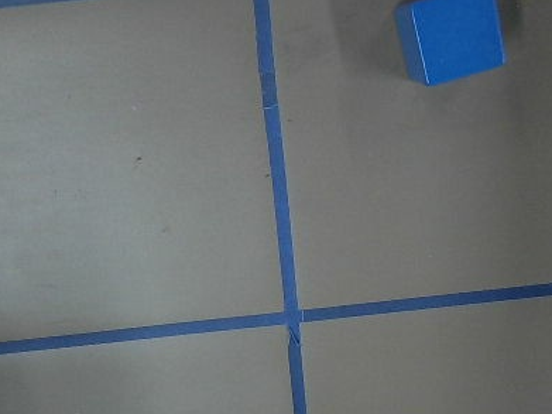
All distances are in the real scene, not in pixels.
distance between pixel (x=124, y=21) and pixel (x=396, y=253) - 24.3 centimetres
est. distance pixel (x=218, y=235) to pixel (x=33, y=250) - 13.1 centimetres
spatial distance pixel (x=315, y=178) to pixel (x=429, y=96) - 9.5 centimetres
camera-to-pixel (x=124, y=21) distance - 43.2 centimetres
